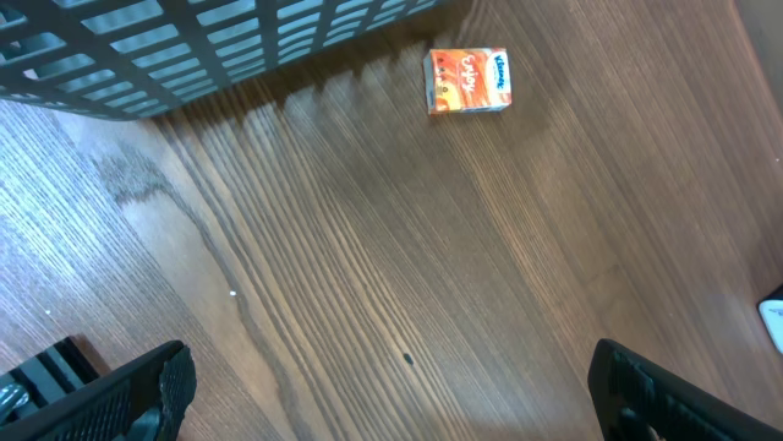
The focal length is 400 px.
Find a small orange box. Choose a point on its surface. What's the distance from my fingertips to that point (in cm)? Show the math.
Where the fingertips would meet: pixel (388, 362), depth: about 9.5 cm
Small orange box: pixel (466, 72), depth: about 34.5 cm
Ahead = object depth - fingertip depth = 34.5 - 9.5 = 25.0 cm
Right of the fingertips: about 6.6 cm
Down from the fingertips: about -16.3 cm
Distance = sqrt(ahead^2 + right^2 + down^2) = sqrt(25.0^2 + 6.6^2 + (-16.3)^2) = 30.6 cm
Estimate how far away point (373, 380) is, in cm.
36.0
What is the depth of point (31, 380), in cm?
28.7
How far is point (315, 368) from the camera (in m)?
0.348
